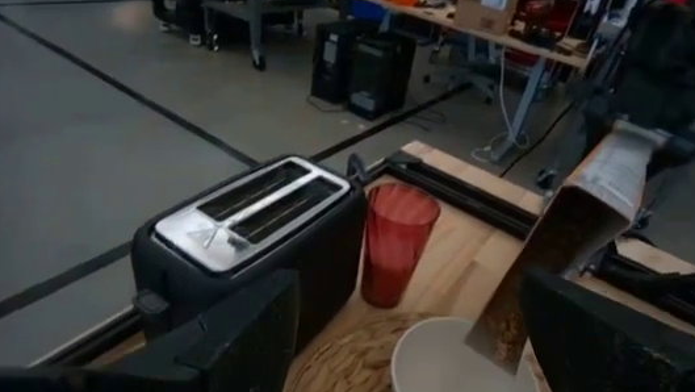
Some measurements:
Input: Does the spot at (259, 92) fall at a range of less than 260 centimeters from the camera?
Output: no
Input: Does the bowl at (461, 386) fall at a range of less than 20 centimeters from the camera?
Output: no
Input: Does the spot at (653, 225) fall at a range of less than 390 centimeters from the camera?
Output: yes
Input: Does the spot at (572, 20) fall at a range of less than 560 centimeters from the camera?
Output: yes
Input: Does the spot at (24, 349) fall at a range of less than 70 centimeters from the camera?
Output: no
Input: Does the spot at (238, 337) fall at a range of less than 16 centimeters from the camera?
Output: yes
